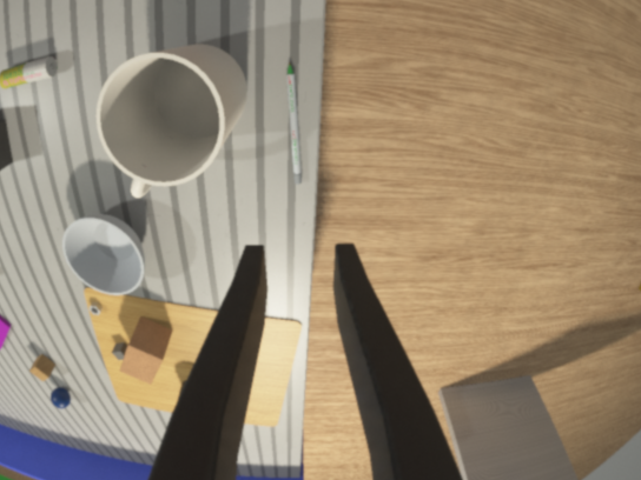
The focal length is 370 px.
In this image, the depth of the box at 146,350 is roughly 40.5 cm.
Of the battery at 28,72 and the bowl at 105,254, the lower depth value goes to the battery.
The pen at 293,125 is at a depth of 31.5 cm.
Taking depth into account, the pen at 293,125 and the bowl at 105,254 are 26.9 cm apart.
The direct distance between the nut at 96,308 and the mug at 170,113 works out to 28.9 cm.
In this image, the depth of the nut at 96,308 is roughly 42.0 cm.
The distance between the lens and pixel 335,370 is 147.5 cm.
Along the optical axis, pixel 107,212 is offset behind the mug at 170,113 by 5.4 cm.
